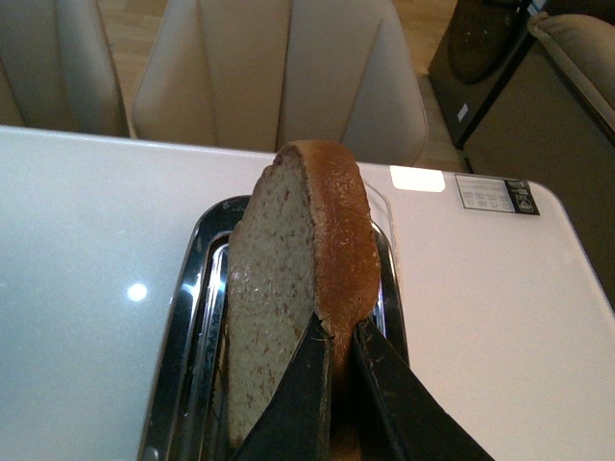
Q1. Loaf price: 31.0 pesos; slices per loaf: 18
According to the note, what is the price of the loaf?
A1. 31.0 pesos

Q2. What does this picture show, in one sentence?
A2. A dark gripper holds a slice of bread above a dark, shiny-rimmed opening or tray on a white surface, with pale upholstered-looking shapes behind it.

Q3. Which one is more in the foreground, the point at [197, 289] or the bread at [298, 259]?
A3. bread

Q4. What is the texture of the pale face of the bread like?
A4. Slightly rough and porous

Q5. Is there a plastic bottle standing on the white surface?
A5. No, there is no plastic bottle on it.

